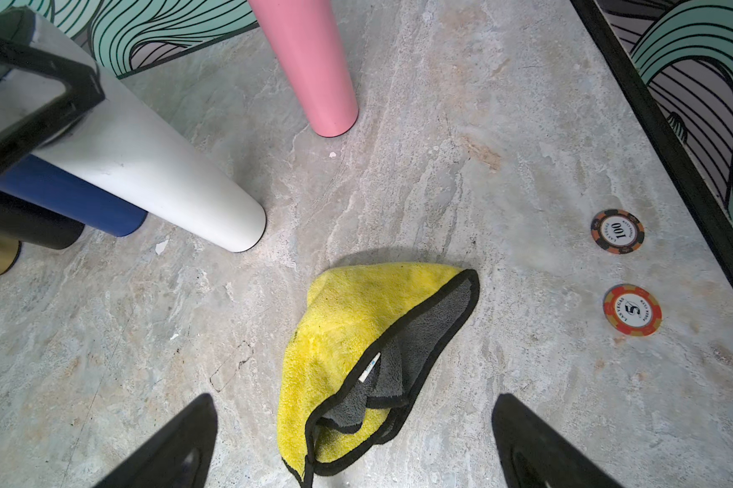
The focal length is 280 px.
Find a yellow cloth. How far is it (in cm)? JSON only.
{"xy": [358, 298], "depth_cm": 24.9}
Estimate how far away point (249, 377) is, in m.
0.30
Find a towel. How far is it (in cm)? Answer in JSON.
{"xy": [386, 314], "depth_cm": 24.4}
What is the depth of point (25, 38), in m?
0.13
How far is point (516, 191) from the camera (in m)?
0.30
